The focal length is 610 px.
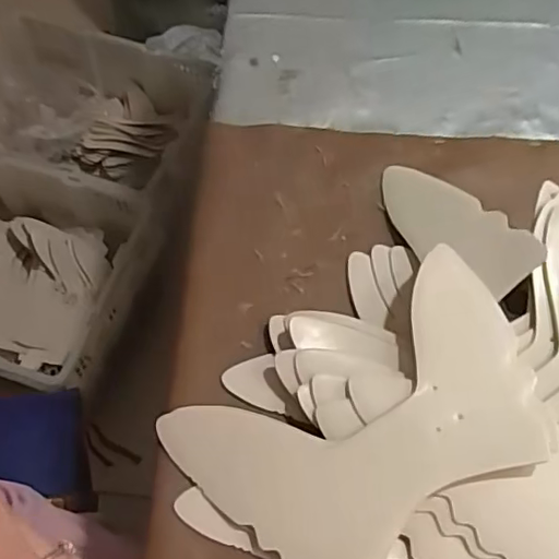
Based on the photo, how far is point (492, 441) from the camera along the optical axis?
34.2 cm

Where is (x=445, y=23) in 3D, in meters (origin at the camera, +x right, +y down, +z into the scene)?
(0.157, -0.241, 0.593)

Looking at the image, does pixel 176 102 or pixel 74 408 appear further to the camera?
pixel 176 102

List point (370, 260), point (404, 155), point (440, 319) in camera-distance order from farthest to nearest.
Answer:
point (404, 155) → point (370, 260) → point (440, 319)

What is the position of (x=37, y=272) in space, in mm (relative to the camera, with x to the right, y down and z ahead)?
(-439, -13, 1100)

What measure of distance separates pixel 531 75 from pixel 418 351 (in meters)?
0.316

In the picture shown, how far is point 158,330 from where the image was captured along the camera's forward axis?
3.241 ft

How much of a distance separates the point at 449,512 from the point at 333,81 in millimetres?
365

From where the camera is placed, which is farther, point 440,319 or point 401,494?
point 440,319

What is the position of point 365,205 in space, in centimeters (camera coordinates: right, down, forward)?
(6.5, -5.6, 47.2)

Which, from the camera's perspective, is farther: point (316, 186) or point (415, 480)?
point (316, 186)

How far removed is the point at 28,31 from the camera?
132.5 centimetres

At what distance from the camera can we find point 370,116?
0.521m

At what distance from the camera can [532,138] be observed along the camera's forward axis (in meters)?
0.513

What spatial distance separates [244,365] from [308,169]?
17.5 cm

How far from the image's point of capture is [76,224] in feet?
3.771

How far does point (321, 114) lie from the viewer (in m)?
0.517

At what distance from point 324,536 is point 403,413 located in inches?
3.24

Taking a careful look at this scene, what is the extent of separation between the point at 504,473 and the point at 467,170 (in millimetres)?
245

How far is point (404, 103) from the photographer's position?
52.9 cm

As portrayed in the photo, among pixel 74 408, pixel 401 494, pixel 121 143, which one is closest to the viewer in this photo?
pixel 401 494

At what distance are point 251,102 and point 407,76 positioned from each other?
5.55 inches

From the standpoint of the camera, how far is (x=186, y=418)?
14.66 inches
